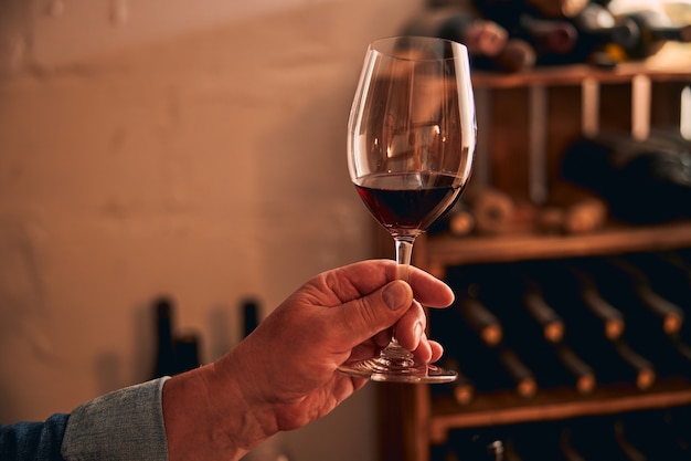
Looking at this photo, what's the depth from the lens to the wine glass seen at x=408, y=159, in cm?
Close to 70.3 cm.
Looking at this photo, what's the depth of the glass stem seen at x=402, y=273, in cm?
Close to 74.5 cm.
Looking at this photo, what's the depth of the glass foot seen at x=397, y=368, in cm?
Close to 73.3 cm.
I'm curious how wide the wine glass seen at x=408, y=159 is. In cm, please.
About 7.8 cm.
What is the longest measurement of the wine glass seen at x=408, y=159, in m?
Maybe 0.217 m.
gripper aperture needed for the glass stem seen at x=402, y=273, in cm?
Probably around 0.9 cm.
